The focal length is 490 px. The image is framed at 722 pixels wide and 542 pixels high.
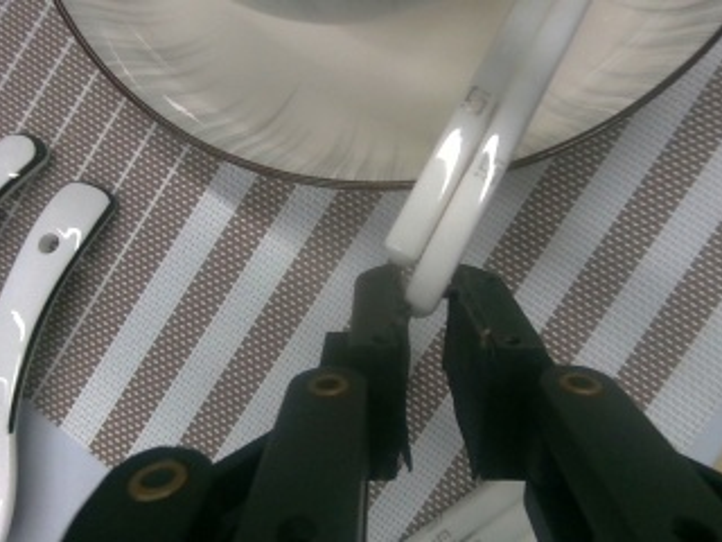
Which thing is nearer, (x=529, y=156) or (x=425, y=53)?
(x=529, y=156)

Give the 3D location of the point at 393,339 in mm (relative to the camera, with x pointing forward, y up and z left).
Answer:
(77, -11, -5)

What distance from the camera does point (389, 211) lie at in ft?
0.453

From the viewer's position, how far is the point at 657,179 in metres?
0.128

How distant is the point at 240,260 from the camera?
0.144 m

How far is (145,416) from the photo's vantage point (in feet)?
0.485

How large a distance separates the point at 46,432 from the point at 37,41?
4.75 inches

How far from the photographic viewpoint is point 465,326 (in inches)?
3.39

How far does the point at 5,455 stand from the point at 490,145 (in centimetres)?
15.6

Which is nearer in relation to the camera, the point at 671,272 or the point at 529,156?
the point at 529,156

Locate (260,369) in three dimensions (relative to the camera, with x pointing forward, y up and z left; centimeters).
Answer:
(14.3, -2.8, 2.9)

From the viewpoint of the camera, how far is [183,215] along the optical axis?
14.7 centimetres

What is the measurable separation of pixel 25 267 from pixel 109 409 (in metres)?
0.047

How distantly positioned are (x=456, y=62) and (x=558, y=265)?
2.39 inches

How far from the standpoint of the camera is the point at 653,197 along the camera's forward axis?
0.128 m

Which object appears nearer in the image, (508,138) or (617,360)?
(508,138)

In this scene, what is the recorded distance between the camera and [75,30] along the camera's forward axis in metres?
0.117
